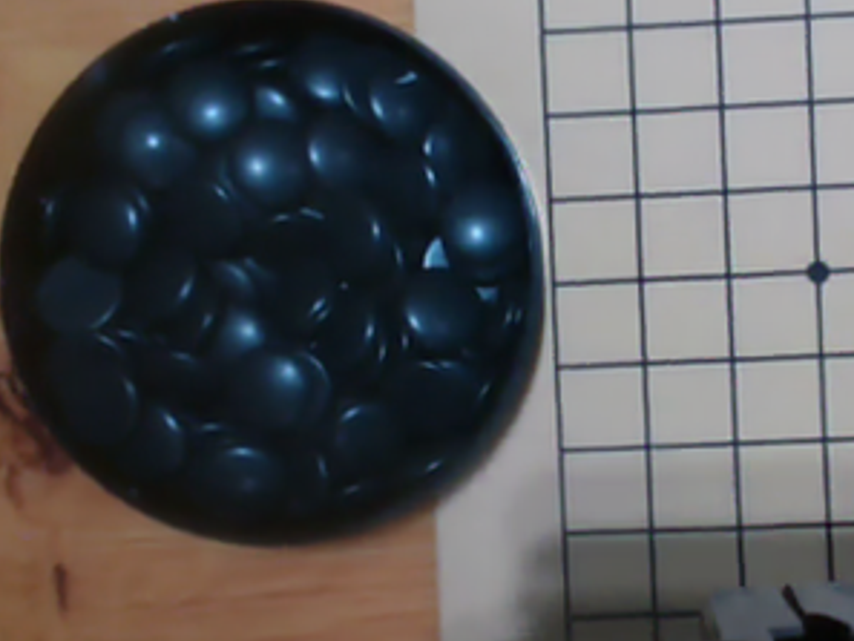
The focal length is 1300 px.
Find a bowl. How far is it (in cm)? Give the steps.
Position in the image: (271, 265)
Opposite edges: (1, 271), (542, 271)
Size in the image = 542 - 1 = 541 px
Real size ~ 13.0 cm
Depth = focal length * real size / size in the image = 1300 * 13.0 / 541 = 31.2 cm
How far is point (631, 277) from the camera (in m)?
0.351
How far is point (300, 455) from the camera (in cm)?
31.8
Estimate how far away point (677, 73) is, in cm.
34.9
